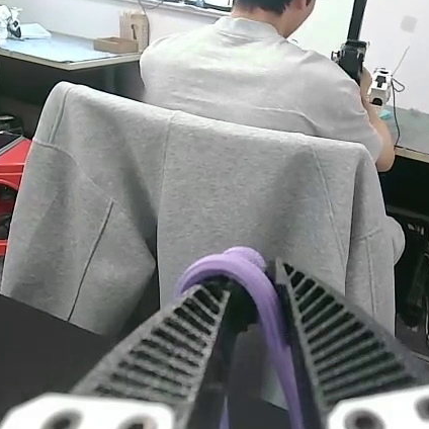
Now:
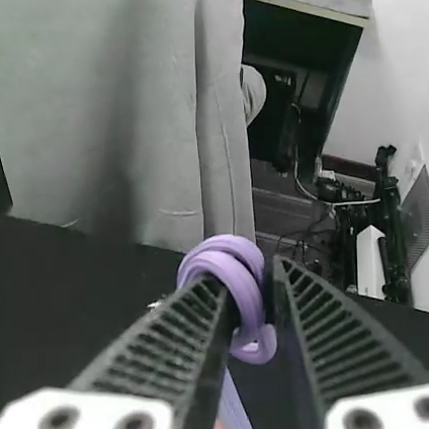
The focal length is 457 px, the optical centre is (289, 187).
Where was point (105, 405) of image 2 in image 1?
on the gripper
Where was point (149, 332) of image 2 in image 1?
on the gripper
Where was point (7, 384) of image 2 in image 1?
out of view
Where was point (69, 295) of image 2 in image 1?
out of view
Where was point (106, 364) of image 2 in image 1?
on the gripper
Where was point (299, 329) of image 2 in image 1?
on the gripper
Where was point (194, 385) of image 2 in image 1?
on the gripper
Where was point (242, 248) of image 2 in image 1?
moved
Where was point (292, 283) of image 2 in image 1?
on the gripper
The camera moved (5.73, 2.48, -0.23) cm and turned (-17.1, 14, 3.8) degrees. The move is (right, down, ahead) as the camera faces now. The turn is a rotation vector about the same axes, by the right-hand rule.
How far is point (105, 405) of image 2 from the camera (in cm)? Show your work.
In image 1: it moves with the camera, so can't triangulate
Depth by eye ≈ 7.3 cm
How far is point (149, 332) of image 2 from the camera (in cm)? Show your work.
In image 1: it moves with the camera, so can't triangulate
Depth by eye ≈ 9.4 cm
